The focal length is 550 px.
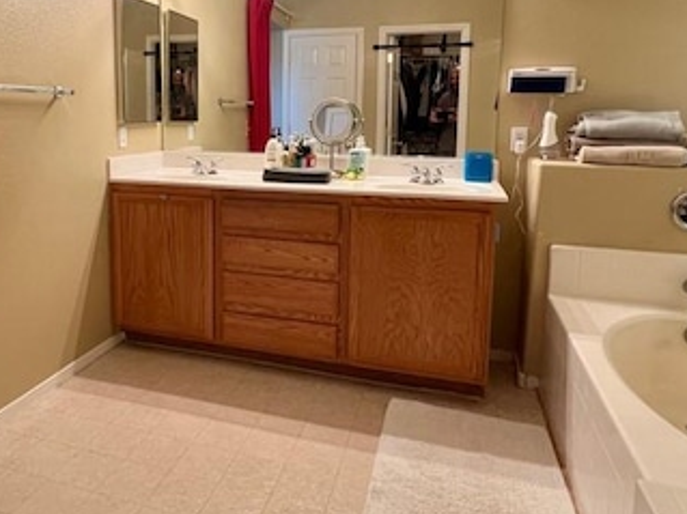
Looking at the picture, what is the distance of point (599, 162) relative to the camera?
2.24 meters

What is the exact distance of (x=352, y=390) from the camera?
7.93 feet

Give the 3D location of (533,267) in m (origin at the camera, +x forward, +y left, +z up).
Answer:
(2.42, -0.74, -0.02)

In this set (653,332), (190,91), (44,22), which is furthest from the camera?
(190,91)

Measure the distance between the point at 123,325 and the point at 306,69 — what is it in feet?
5.04

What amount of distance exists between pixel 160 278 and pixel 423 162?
135 centimetres

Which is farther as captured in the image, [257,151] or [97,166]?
[257,151]

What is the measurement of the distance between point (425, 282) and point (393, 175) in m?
0.66

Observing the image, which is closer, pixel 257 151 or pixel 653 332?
pixel 653 332

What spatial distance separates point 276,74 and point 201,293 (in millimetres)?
1147

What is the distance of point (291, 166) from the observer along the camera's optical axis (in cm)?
263

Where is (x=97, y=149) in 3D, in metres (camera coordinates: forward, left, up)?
(2.26, 1.11, 0.48)

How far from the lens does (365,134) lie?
265cm

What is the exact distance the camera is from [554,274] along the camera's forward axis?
234 centimetres

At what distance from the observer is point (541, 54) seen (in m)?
2.45

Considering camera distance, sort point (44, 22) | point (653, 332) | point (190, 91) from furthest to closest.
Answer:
point (190, 91) > point (653, 332) > point (44, 22)

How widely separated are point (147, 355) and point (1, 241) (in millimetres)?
975

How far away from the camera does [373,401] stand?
2.35 metres

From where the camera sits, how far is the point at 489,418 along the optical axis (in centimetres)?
229

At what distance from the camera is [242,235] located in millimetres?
2334

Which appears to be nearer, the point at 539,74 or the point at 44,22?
the point at 44,22

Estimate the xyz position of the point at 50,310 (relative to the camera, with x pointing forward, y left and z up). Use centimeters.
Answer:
(208, 119, -22)

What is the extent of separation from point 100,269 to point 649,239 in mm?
2242
